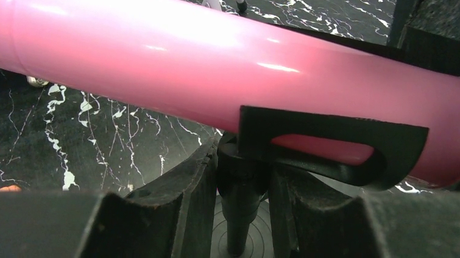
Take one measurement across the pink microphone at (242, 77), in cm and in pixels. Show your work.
Physical size: about 3.0 cm
Edge pixels: (229, 130), (257, 22)
Apparent size = sqrt((257 - 229)^2 + (130 - 22)^2) = 112 px
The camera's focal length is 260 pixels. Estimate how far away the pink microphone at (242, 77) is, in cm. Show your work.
Distance = focal length * physical size / apparent size = 260 * 3.0 / 112 = 7.0 cm
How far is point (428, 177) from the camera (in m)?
0.079
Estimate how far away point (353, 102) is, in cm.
6.7
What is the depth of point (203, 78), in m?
0.066
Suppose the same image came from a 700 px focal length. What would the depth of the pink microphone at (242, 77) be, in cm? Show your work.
Distance = focal length * physical size / apparent size = 700 * 3.0 / 112 = 18.8 cm
